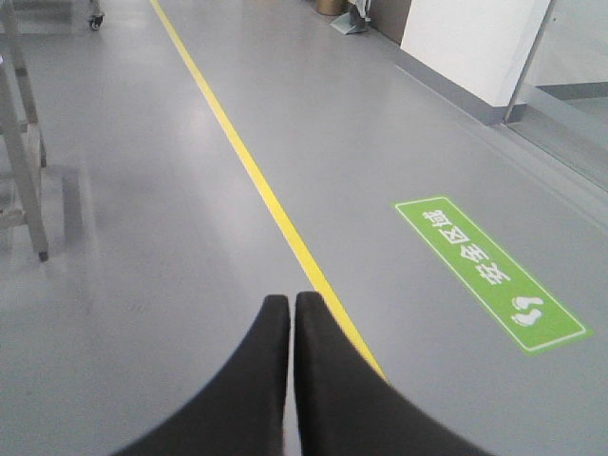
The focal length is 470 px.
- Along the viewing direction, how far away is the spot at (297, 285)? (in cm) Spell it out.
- one hundred forty-nine centimetres
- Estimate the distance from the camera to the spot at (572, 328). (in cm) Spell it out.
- one hundred forty-eight centimetres
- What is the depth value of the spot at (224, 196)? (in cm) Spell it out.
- one hundred eighty-five centimetres
